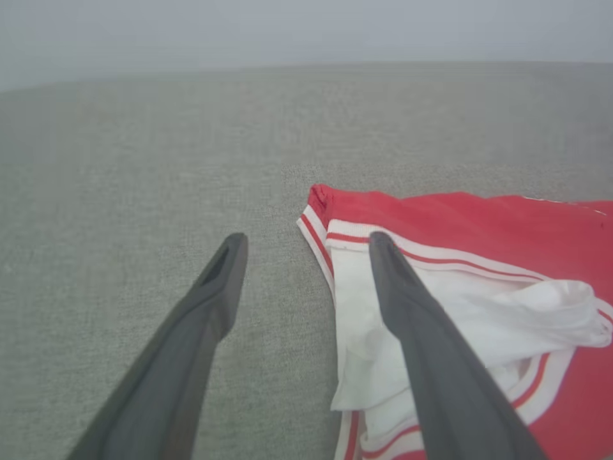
**Compared with the point at <468, 248>, is the point at <331, 23> closer to the camera? Return a boolean.**
False

**How far does the point at <516, 117> lie from the point of view of this shot?**
308 millimeters

**Determine whether the point at <260, 124> is located at a distance greater than 600 millimeters from the camera. Return a boolean.**
False

**Tell me the distance from the viewpoint to the point at <70, 333>.**
177 millimeters

**Is the camera closer to the point at <253, 179> than to the point at <103, 325>? Return a boolean.**
False

